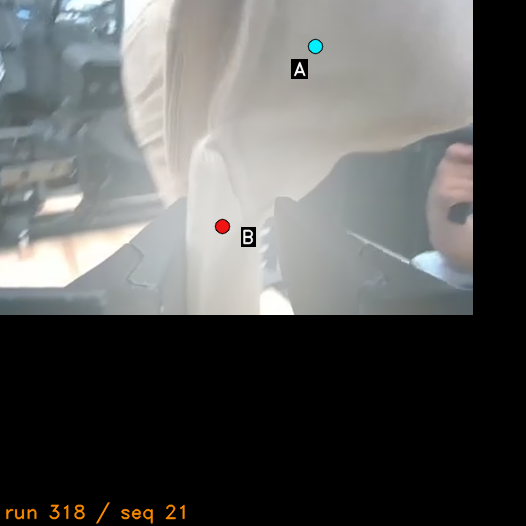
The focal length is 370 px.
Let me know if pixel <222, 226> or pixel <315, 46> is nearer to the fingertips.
pixel <222, 226>
